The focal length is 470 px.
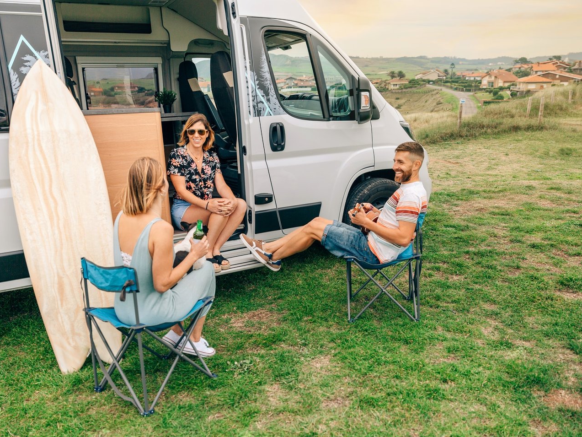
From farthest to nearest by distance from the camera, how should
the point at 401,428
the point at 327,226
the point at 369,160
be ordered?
the point at 369,160 > the point at 327,226 > the point at 401,428

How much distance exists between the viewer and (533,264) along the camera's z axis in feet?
15.1

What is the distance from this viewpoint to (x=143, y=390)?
8.07 feet

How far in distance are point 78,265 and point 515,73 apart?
55.2m

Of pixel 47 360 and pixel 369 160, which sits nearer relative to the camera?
pixel 47 360

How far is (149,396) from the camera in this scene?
2.71 m

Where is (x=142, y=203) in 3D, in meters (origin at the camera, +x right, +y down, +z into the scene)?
(-0.80, -0.08, 2.50)

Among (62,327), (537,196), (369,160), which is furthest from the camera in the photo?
(537,196)

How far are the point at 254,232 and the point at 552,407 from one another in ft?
8.28

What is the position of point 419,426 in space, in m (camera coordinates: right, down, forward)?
(0.66, 1.07, 2.41)

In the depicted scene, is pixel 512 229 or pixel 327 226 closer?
pixel 327 226

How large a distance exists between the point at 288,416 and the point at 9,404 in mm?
1603

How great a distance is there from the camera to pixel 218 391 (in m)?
2.72

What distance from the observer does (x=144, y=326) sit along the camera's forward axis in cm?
245

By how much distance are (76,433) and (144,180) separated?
1359 mm

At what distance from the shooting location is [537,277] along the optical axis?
4.30 meters

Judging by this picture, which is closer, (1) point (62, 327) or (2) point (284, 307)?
(1) point (62, 327)

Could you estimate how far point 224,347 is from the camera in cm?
323

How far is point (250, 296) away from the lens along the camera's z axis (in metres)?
4.07

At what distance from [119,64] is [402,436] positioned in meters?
5.56

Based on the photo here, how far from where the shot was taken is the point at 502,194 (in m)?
7.49

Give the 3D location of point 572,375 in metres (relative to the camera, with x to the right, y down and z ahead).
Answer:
(1.68, 0.94, 2.82)

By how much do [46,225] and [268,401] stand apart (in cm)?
188
